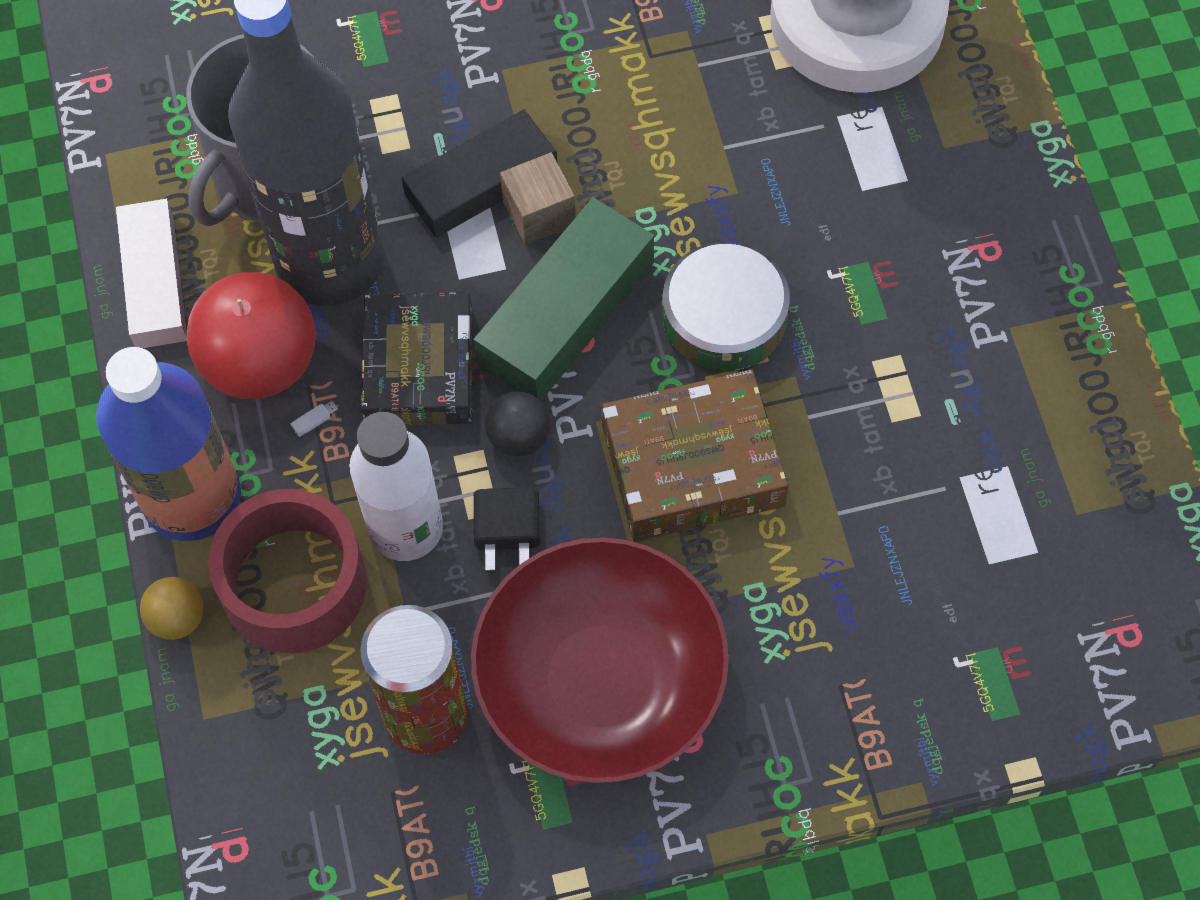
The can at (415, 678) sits 4.1 ft from the camera.
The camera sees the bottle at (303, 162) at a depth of 4.4 ft.
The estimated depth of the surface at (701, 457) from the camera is 4.6 ft.
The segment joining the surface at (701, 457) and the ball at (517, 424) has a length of 0.4 ft.
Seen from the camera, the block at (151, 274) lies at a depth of 4.9 ft.
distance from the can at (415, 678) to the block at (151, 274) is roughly 1.3 ft
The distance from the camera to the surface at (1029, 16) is 7.7 ft.
